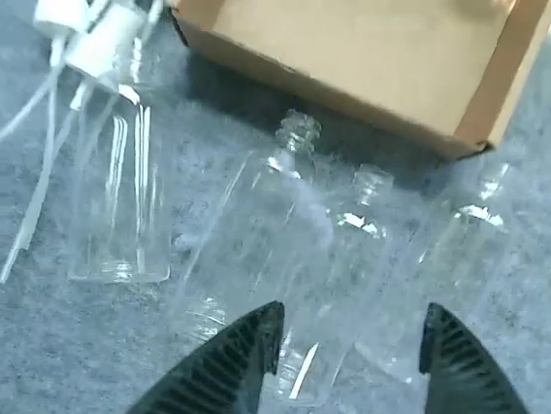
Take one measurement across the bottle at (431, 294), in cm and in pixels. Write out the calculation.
Physical size ≈ 12.3 cm
Edges: (386, 371), (509, 166)
Size in pixels = sqrt((509 - 386)^2 + (371 - 166)^2) = 239 px
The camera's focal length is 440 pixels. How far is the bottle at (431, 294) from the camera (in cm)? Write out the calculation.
Depth = focal length * physical size / size in pixels = 440 * 12.3 / 239 = 22.6 cm
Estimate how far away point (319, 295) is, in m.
0.22
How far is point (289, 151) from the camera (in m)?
0.20
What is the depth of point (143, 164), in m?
0.22
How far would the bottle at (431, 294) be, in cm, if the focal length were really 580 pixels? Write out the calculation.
Depth = focal length * physical size / size in pixels = 580 * 12.3 / 239 = 29.8 cm
